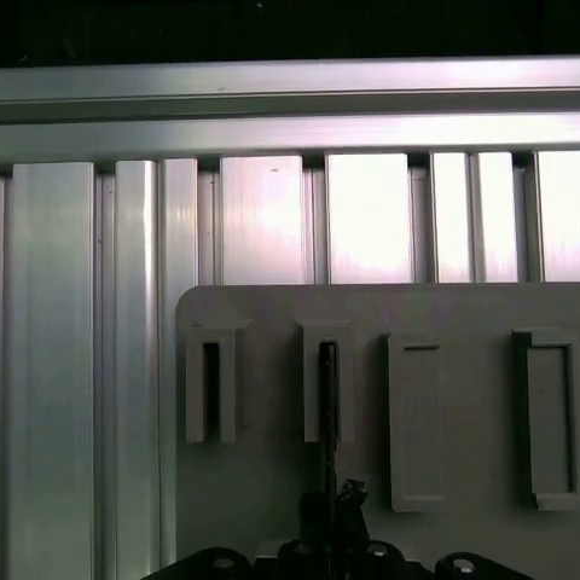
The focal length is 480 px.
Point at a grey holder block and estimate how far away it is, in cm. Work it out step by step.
Pixel: (549, 353)
Opposite edges: (547, 329), (561, 510)
Span in pixels = √((561 - 547)² + (510 - 329)²) = 182 px
Real span ≈ 5.9 cm
Distance from the camera = focal length × real span / span in pixels = 480 × 5.9 / 182 = 15.6 cm
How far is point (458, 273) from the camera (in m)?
0.177
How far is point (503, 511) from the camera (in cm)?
16.8
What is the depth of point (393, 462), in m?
0.158
